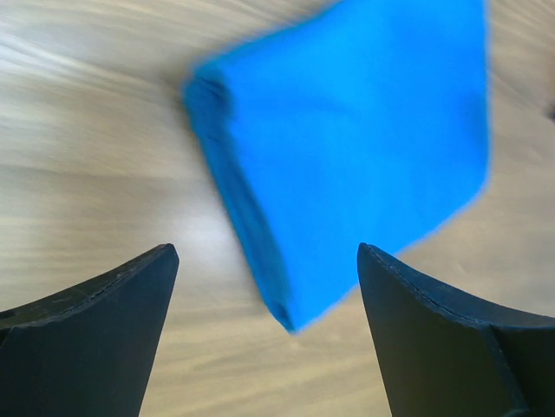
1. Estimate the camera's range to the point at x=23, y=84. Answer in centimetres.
The camera is 16.6 centimetres from the point at x=23, y=84.
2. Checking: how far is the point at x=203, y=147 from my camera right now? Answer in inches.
8.6 inches or so.
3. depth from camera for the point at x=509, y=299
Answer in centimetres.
Close to 50.6 centimetres.
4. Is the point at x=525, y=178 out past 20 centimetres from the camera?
Yes
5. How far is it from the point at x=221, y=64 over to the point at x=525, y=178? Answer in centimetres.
Looks like 42.1 centimetres.
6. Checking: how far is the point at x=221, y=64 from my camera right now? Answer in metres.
Somewhere near 0.200 metres.
